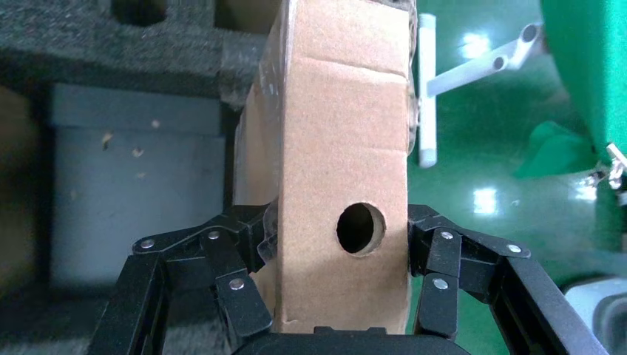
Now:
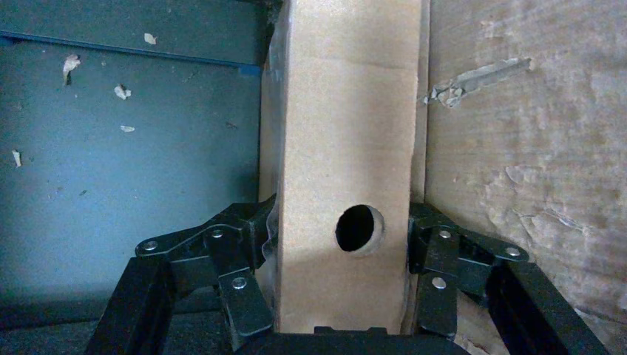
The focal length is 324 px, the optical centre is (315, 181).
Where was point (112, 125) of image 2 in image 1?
[131, 172]
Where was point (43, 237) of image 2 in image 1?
[87, 242]
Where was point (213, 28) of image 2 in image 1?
[194, 113]
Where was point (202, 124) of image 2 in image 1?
[186, 171]
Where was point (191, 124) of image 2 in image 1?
[180, 171]
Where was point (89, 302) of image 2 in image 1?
[112, 285]
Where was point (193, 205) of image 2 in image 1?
[180, 222]
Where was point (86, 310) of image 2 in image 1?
[111, 290]
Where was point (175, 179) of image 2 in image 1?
[169, 206]
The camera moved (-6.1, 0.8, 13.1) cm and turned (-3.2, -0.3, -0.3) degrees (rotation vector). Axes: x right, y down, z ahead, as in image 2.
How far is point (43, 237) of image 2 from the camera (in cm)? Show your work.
Match in image 1: (87, 242)
Lens distortion: small
Corrected for the turn = (87, 242) rotated by (3.2, 0.3, 0.3) degrees = (91, 222)
Parallax in x = 91 - 43 = 48 px
Pixels from centre = 91 - 315 = -224 px
Depth = (focal length * move right - pixels from centre * move ahead) / parallax = (324 * (-6.1) - (-224) * 13.1) / 48 = (-1976.4 - (-2934.4)) / 48 = 958 / 48 = 20.0 cm
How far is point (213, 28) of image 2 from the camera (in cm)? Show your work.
Match in image 1: (194, 113)
Lens distortion: small
Corrected for the turn = (194, 113) rotated by (3.2, 0.3, 0.3) degrees = (195, 93)
Parallax in y = 93 - 28 = 65 px
Pixels from centre = 93 - 181 = -88 px
Depth = (focal length * move down - pixels from centre * move ahead) / parallax = (324 * 0.8 - (-88) * 13.1) / 65 = (259.2 - (-1152.8)) / 65 = 1412 / 65 = 21.7 cm
